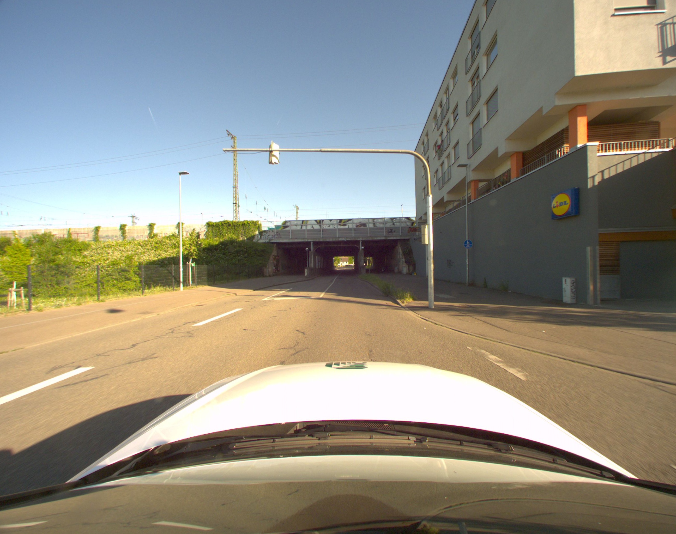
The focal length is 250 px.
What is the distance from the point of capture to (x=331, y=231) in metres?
40.4

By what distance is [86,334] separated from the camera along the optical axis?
688 cm

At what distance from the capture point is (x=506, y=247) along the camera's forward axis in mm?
13477

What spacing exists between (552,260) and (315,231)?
33.1m

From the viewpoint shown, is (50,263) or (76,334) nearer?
(76,334)

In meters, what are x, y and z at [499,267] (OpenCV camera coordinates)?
(8.76, 0.11, 14.15)

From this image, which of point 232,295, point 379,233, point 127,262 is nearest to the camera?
point 232,295

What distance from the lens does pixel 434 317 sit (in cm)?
782

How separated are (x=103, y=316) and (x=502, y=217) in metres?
18.3

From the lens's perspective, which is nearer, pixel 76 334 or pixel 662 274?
pixel 76 334

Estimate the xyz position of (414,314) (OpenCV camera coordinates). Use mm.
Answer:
(2424, 1637, 8529)

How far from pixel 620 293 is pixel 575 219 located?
134 inches

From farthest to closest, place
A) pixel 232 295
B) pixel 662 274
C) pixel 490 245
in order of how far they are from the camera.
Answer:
1. pixel 232 295
2. pixel 490 245
3. pixel 662 274

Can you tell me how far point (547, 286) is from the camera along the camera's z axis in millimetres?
10777

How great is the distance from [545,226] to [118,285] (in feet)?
122

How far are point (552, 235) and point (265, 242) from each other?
3674 cm

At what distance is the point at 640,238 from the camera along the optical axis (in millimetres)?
9494

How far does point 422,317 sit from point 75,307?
1389cm

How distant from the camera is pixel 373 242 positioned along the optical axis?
41.9m

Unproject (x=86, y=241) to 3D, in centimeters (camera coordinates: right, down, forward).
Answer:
(-4345, -398, 4298)

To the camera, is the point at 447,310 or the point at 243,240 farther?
the point at 243,240

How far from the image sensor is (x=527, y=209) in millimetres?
11836

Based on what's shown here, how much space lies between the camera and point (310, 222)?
40582 millimetres
